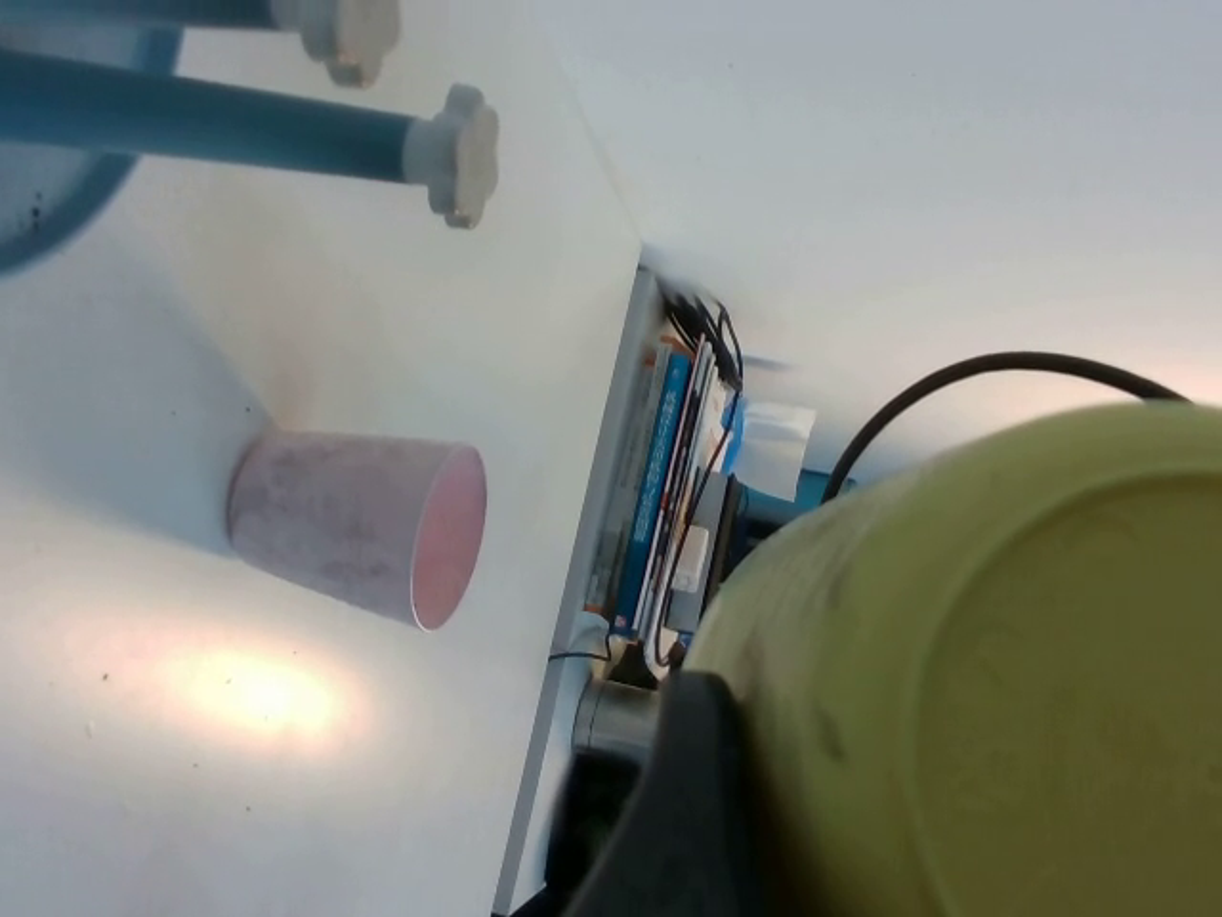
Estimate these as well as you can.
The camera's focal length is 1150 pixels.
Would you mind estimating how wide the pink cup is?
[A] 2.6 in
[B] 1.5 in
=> A
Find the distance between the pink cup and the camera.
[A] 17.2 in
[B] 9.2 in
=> A
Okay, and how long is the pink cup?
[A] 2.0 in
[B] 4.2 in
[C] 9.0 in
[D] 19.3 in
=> B
